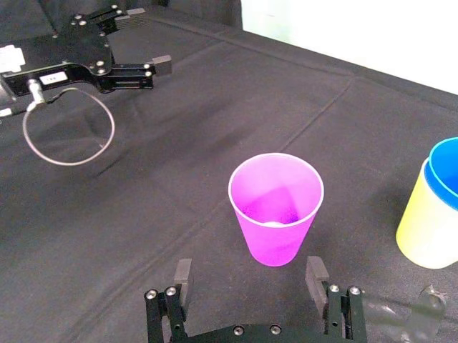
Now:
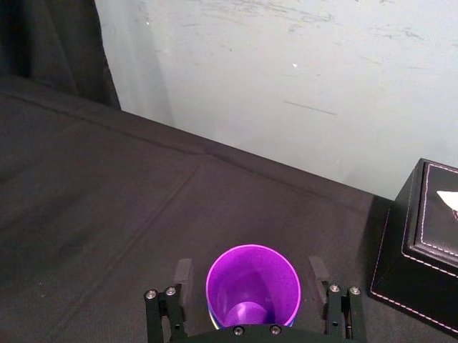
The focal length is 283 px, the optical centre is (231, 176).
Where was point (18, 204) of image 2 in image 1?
[175, 104]
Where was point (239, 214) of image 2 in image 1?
[402, 134]
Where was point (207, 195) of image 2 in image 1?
[362, 113]
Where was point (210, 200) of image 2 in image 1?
[366, 118]
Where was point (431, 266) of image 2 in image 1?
out of view
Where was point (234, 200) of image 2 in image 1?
[394, 121]
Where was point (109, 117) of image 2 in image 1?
[249, 40]
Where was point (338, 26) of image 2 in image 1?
out of view
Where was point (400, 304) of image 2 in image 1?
out of view
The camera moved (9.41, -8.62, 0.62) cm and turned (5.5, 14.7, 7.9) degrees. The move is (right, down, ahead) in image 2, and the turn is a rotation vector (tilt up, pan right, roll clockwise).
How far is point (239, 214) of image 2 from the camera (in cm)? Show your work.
Same point in image 1: (402, 134)
Lens distortion: small
Corrected for the turn = (402, 134) rotated by (-5.5, -14.7, -7.9) degrees = (309, 149)
Disparity in x = 309 - 239 = 70 px
Pixels from centre = 309 - 231 = 78 px
Depth = (focal length * move right - pixels from centre * move ahead) / disparity = (283 * 9.41 - 78 * 0.62) / 70 = (2663.03 - 48.36) / 70 = 2614.67 / 70 = 37.4 cm
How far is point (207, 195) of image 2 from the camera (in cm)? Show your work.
Same point in image 1: (362, 113)
Lens distortion: small
Corrected for the turn = (362, 113) rotated by (-5.5, -14.7, -7.9) degrees = (273, 134)
Disparity in x = 273 - 207 = 66 px
Pixels from centre = 273 - 231 = 42 px
Depth = (focal length * move right - pixels from centre * move ahead) / disparity = (283 * 9.41 - 42 * 0.62) / 66 = (2663.03 - 26.04) / 66 = 2636.99 / 66 = 40.0 cm
